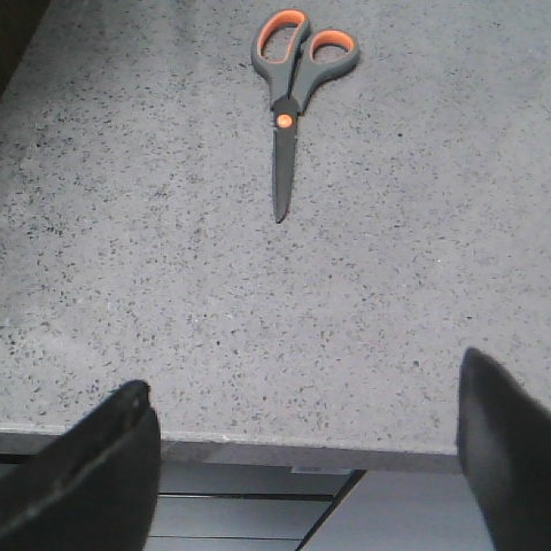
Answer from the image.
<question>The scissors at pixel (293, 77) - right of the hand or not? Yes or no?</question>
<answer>no</answer>
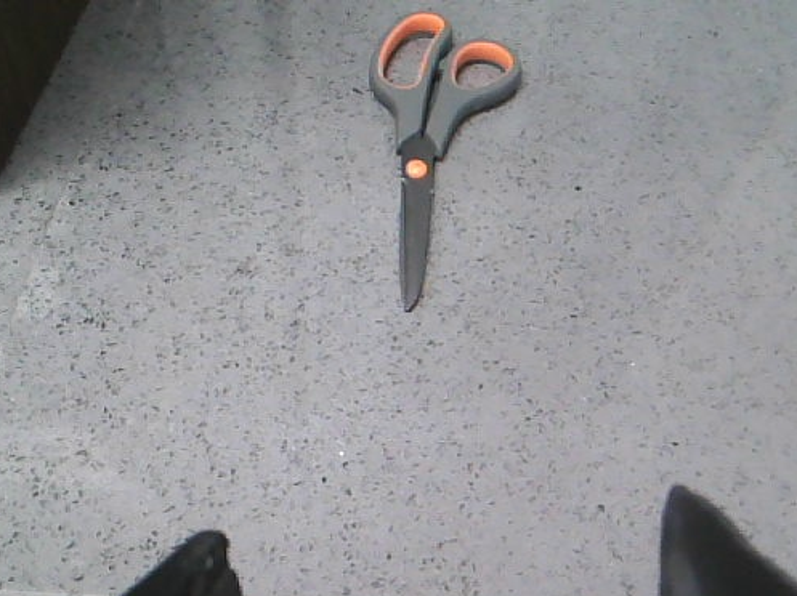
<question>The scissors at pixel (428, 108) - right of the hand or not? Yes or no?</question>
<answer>no</answer>
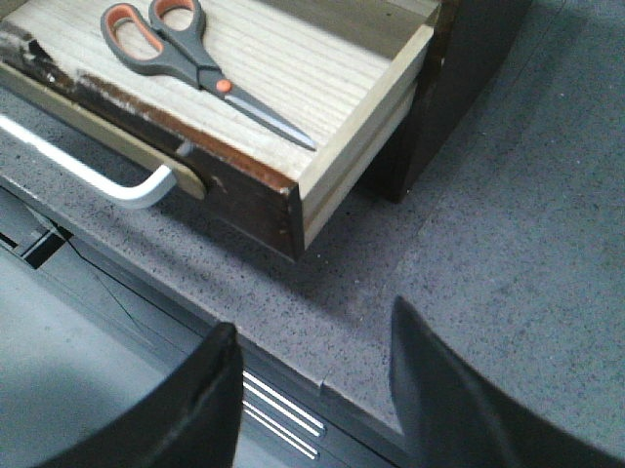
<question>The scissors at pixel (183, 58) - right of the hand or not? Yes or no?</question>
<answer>no</answer>
